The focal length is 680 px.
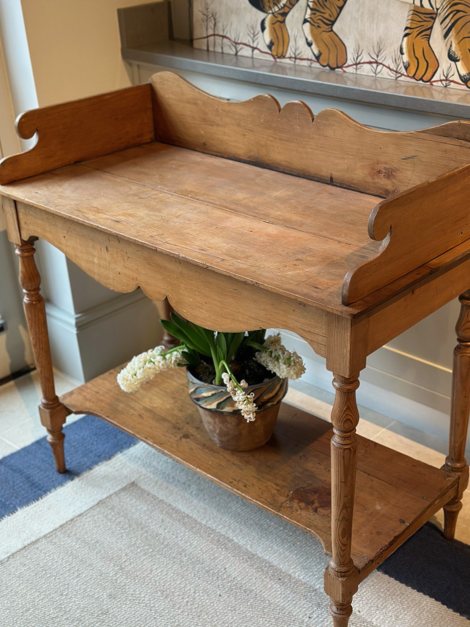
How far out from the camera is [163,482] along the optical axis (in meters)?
2.05

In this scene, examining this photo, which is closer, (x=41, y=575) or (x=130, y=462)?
(x=41, y=575)

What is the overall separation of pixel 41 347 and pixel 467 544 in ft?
4.23

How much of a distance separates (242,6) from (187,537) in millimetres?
1574

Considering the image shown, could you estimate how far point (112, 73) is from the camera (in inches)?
90.7

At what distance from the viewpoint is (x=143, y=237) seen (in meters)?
1.39

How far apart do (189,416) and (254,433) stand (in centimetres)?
26

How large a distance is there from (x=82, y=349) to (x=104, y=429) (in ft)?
1.06

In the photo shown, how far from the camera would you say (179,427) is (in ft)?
6.27

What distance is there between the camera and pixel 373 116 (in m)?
1.81

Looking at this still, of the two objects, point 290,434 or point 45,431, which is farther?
point 45,431

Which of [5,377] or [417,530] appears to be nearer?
[417,530]

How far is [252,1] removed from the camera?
205 cm

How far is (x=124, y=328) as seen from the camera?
257 centimetres

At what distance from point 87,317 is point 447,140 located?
145 centimetres

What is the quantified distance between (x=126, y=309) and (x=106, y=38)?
3.10 feet

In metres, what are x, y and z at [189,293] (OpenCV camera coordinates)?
(-0.09, -0.04, 1.40)

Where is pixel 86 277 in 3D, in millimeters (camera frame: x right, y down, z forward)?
(-525, -125, 2391)

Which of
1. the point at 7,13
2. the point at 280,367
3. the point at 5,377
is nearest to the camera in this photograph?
the point at 280,367

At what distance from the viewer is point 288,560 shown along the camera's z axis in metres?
1.77

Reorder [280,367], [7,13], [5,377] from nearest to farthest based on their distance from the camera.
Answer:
[280,367] < [7,13] < [5,377]

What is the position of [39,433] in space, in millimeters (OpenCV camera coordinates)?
(-660, 405, 2287)

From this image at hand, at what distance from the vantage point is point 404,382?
7.14ft
